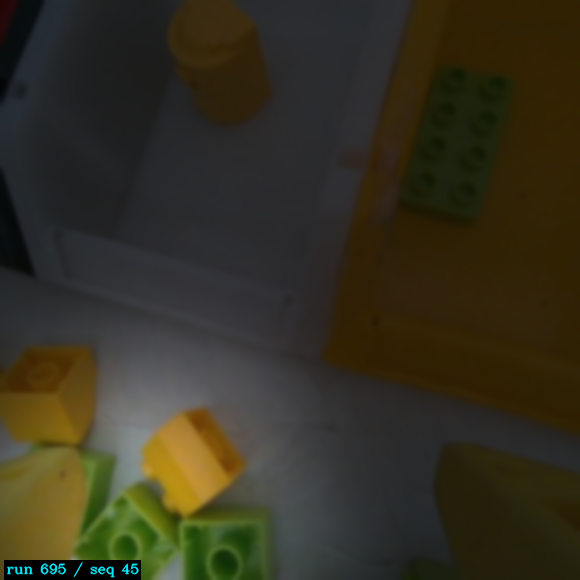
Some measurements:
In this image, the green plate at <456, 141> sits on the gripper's right.
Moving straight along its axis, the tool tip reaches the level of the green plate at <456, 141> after 13.2cm.
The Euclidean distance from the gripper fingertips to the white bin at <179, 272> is 9.3cm.
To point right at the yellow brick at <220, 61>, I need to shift 1.4cm left and 7.2cm up.
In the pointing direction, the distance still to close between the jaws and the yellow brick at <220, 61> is 13.4cm.
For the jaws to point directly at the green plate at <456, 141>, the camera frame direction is up.
